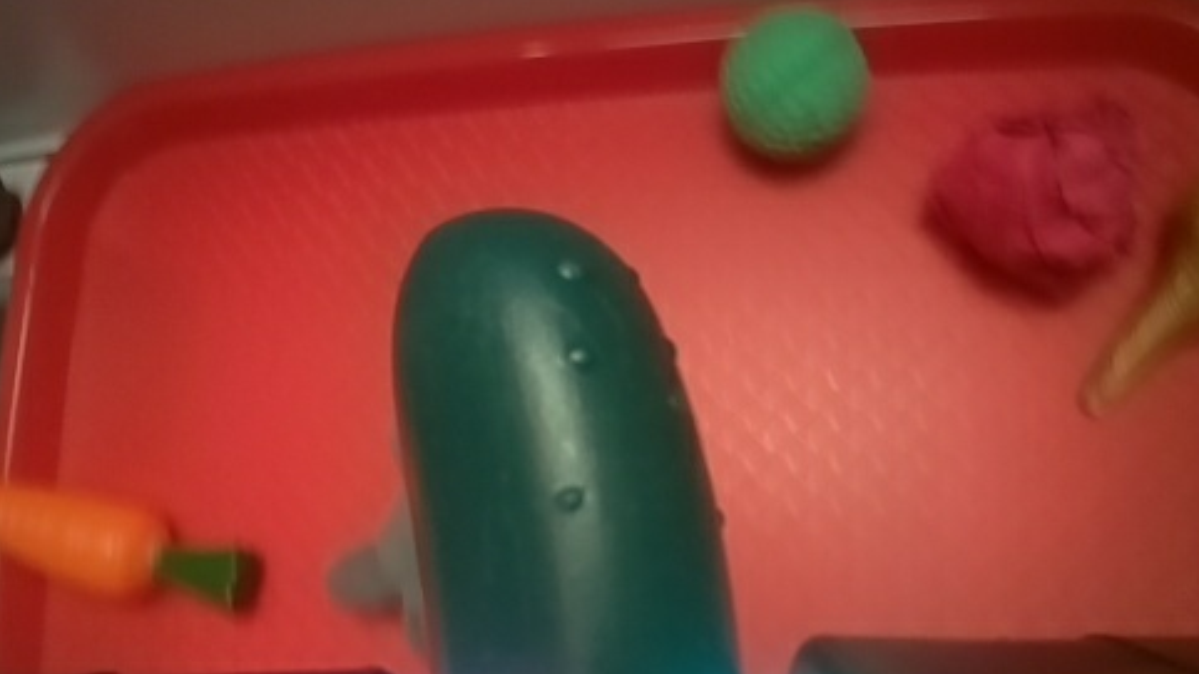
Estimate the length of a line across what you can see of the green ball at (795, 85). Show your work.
Physical size ≈ 3.8 cm
Endpoints: (744, 34), (844, 134)
Size in pixels = √((844 − 744)² + (134 − 34)²) = 141 px
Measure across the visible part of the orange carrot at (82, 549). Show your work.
Physical size ≈ 2.8 cm
Endpoints: (74, 582), (96, 495)
Size in pixels = √((96 − 74)² + (582 − 495)²) = 90 px
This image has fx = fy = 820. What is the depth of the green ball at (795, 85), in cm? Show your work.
Depth = focal length × physical size / size in pixels = 820 × 3.8 / 141 = 22.1 cm
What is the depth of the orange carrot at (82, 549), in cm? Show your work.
Depth = focal length × physical size / size in pixels = 820 × 2.8 / 90 = 25.5 cm
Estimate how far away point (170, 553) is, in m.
0.25
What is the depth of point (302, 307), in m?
0.27
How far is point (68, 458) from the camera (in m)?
0.28
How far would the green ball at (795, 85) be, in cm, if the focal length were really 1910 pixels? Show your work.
Depth = focal length × physical size / size in pixels = 1910 × 3.8 / 141 = 51.5 cm
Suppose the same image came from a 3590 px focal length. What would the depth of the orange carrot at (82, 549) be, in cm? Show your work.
Depth = focal length × physical size / size in pixels = 3590 × 2.8 / 90 = 111.7 cm
